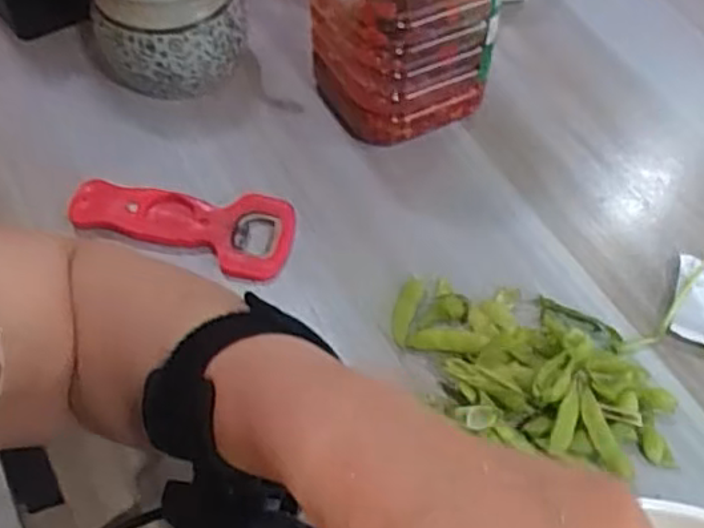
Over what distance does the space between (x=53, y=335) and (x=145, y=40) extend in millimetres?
236

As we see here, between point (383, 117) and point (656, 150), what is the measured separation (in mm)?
182

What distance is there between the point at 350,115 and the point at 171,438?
28.7cm

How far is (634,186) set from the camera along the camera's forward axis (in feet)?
1.679

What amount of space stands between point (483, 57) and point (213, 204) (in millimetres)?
186

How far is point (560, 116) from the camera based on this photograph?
1.821ft

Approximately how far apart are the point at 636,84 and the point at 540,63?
0.069m

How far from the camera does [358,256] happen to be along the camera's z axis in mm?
465

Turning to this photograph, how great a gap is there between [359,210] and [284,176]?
5.5cm

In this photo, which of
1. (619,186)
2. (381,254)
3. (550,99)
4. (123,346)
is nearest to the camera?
(123,346)

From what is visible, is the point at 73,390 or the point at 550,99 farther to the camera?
the point at 550,99

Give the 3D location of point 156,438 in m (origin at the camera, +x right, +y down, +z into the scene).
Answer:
(-0.070, 0.062, 0.286)

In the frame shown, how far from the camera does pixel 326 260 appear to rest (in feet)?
1.530

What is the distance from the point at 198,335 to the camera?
0.287 meters

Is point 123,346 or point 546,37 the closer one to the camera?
point 123,346

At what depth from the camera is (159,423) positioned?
0.284 meters

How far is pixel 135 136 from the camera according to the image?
52.6cm

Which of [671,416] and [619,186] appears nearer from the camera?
[671,416]

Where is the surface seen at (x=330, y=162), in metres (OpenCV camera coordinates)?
(-0.013, -0.062, 0.512)

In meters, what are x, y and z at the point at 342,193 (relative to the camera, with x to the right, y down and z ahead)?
(-0.005, -0.042, 0.495)

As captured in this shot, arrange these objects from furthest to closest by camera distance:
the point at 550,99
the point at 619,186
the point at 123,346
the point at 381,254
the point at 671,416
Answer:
1. the point at 550,99
2. the point at 619,186
3. the point at 381,254
4. the point at 671,416
5. the point at 123,346

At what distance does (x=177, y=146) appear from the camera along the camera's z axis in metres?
0.521

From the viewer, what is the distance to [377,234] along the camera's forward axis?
0.472m
